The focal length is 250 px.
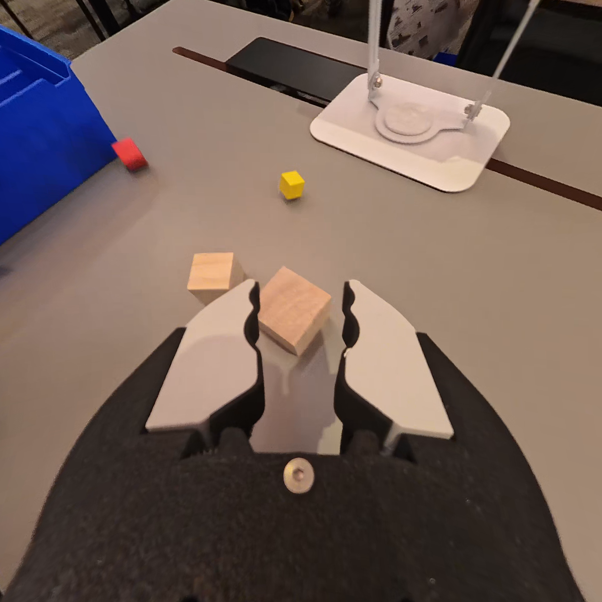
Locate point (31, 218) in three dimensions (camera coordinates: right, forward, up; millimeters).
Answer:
(-344, 322, 105)

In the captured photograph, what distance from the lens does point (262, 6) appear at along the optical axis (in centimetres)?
187.8

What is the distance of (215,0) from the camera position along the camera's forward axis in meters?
1.827

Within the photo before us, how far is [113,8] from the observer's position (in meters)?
2.100

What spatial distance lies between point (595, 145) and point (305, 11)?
2.684 meters

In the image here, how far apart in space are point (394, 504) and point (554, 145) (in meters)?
0.460

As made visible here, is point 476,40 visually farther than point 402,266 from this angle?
Yes

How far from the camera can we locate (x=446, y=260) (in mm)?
264

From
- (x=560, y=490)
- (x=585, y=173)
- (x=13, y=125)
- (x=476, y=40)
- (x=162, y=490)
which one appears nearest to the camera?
(x=162, y=490)

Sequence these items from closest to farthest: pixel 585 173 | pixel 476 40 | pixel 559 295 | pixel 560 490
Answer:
1. pixel 560 490
2. pixel 559 295
3. pixel 585 173
4. pixel 476 40

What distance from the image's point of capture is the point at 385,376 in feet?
0.247

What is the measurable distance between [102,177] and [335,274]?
35.1 centimetres

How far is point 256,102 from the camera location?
1.270 feet

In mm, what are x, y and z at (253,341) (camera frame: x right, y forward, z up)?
(-20, 105, -17)

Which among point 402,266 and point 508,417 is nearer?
point 508,417

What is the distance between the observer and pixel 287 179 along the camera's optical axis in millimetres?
287

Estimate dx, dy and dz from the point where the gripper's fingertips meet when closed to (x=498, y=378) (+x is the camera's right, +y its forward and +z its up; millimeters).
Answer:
(170, 73, -76)

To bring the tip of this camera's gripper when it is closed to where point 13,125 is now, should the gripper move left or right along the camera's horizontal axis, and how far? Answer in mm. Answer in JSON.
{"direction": "left", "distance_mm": 298}

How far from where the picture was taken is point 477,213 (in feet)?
0.927

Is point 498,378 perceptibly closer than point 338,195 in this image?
Yes

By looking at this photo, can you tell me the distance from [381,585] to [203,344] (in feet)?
0.232

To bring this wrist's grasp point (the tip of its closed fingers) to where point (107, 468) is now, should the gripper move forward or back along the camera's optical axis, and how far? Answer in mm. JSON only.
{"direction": "back", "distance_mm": 91}

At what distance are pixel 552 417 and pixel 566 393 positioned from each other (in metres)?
0.025

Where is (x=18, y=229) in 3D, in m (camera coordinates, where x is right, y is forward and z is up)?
(-0.355, 0.317, 0.090)

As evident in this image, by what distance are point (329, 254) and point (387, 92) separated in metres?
0.278

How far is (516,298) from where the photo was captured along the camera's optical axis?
9.54 inches

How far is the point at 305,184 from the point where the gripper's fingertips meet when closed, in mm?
222
